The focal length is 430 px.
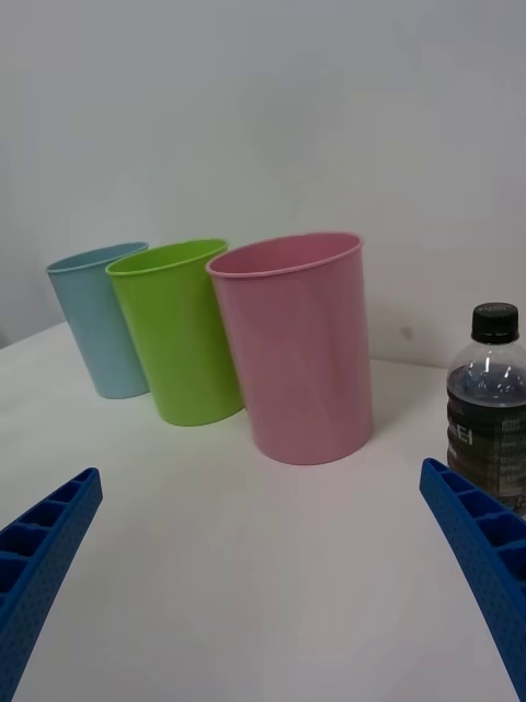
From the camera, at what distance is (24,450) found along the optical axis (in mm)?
619

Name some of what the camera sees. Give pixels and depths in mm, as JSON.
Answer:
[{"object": "bottle", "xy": [491, 408], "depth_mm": 318}, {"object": "pink bin", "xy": [297, 346], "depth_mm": 418}]

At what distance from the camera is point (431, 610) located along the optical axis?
0.310m

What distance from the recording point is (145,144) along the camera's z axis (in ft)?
2.486

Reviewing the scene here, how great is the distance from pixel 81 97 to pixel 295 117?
0.470 meters

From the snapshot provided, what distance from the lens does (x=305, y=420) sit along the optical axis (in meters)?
0.456

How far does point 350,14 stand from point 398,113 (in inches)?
4.83

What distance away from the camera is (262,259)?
52.0 cm

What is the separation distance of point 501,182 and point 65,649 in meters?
0.617

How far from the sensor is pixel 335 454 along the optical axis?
1.561 ft

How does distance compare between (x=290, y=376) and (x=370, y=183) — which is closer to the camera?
(x=290, y=376)

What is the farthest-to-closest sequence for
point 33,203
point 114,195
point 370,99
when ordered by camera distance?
point 33,203 → point 114,195 → point 370,99

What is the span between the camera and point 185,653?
1.032 feet

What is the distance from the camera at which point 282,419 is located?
463 mm

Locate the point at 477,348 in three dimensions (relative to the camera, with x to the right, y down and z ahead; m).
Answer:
(0.170, -0.005, 0.332)

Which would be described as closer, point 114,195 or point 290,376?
point 290,376

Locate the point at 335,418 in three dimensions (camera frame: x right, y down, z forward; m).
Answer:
(0.082, 0.068, 0.458)

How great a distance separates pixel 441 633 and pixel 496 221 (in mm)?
429
